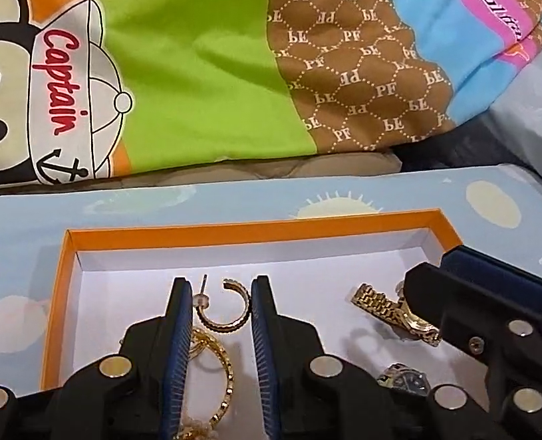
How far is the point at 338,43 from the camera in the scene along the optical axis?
0.34m

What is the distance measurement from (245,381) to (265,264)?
6.6cm

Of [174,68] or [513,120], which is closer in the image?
[174,68]

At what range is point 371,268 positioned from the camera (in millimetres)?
226

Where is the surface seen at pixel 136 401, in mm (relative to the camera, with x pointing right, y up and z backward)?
(-25, -36, -72)

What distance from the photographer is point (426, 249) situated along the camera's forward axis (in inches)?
9.30

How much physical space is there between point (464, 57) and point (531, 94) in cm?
9.9

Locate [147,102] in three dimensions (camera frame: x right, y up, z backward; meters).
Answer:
(-0.096, 0.092, -0.302)

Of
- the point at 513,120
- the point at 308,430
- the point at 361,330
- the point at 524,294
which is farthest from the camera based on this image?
the point at 513,120

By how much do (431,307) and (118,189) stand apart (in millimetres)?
207

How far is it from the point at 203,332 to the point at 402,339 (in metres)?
0.10

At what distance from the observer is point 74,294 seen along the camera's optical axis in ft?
0.58

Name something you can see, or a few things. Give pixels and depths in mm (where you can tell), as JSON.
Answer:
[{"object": "gold hoop earring", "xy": [225, 314]}, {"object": "gold watch", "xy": [396, 316], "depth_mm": 200}, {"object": "orange-rimmed white tray", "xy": [260, 226], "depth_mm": 205}]

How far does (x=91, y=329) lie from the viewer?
6.86 inches

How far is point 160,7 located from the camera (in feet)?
0.90

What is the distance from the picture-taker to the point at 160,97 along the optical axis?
1.002 feet

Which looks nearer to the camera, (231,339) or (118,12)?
(231,339)

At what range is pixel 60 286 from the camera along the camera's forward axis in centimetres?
16.0
